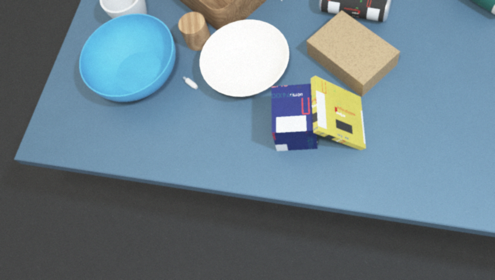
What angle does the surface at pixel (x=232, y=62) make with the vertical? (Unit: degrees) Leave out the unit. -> 87
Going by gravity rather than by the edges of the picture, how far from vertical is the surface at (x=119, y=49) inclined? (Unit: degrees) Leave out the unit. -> 52
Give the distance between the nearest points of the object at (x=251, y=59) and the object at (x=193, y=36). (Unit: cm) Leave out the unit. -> 2.0
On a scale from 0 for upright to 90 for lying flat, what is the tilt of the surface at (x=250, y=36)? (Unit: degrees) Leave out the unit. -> 46
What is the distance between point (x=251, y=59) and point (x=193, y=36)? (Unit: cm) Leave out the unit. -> 12.4
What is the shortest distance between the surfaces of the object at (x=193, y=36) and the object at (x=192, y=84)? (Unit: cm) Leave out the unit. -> 6.7
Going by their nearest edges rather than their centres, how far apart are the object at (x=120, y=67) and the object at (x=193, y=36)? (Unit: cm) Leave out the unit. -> 1.9
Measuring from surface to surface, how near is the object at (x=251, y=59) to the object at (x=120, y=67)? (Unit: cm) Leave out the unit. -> 5.0
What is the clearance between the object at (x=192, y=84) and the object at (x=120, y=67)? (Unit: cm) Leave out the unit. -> 2.9
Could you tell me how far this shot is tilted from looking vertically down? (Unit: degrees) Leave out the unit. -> 26
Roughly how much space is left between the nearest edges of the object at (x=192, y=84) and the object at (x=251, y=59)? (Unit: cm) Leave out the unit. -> 3.6
